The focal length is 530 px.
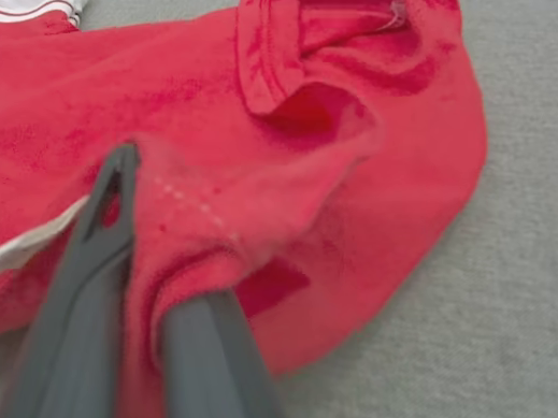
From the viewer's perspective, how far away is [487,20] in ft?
0.934

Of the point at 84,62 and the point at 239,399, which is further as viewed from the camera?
the point at 84,62

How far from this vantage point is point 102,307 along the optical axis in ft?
0.221

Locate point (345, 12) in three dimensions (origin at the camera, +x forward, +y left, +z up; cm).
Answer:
(27.0, -3.4, 10.1)

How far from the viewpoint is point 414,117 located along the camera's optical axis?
219 millimetres

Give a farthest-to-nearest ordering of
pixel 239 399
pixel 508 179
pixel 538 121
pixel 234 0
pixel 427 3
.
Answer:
pixel 234 0 → pixel 427 3 → pixel 538 121 → pixel 508 179 → pixel 239 399

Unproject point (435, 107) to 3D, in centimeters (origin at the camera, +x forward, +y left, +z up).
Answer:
(21.8, -5.9, 4.0)

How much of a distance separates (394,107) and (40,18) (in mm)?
219

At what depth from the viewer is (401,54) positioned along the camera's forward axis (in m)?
0.256

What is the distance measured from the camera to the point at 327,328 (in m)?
0.160

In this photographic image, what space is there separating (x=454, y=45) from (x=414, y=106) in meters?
0.033

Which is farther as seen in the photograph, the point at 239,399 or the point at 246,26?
the point at 246,26

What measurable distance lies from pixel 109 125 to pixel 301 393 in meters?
0.132

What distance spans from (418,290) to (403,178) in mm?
39

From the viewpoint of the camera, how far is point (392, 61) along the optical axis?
0.249 meters

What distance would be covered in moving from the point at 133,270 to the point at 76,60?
22.2 cm

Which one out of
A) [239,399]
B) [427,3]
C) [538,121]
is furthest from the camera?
[427,3]

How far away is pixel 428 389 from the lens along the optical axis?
0.159 meters

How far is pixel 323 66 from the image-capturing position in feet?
0.832

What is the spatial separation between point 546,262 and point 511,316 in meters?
0.024

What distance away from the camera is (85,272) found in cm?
7.1

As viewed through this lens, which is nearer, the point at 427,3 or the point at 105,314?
the point at 105,314

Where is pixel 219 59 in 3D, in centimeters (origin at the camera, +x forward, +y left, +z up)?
(24.8, 2.7, 7.3)
